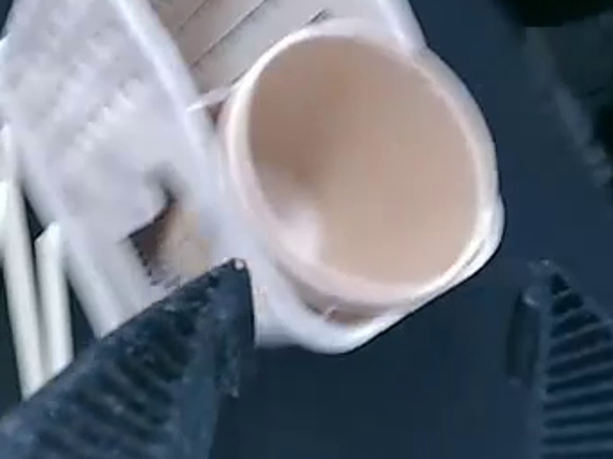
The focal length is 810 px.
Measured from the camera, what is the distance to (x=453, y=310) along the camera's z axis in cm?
39.9

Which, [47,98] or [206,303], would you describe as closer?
[206,303]

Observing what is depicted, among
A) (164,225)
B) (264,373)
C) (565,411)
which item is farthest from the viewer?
(264,373)

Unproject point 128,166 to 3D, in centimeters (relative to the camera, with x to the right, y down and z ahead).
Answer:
(-5.5, -2.0, 25.2)

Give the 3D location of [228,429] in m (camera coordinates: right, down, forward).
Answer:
(-0.032, 0.083, 0.346)

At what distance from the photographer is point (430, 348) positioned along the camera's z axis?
1.282 feet

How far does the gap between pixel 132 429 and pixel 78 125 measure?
0.629 ft

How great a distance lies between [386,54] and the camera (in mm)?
214

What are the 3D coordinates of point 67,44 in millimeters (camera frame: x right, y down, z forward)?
(-74, -57, 251)

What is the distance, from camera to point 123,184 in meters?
0.262

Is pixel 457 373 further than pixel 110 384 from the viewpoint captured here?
Yes

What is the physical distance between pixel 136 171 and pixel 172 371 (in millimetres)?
149

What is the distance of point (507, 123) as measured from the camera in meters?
0.434

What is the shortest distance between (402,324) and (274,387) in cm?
7.0

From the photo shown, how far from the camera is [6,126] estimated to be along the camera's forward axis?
0.325 m

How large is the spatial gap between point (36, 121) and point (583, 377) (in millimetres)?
251

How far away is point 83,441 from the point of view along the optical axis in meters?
0.095

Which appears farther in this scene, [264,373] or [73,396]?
[264,373]

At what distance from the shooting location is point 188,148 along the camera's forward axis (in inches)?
8.31

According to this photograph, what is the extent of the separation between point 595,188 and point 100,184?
0.291m

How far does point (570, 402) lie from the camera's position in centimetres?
9.8

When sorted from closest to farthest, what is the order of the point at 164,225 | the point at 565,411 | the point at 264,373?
the point at 565,411
the point at 164,225
the point at 264,373
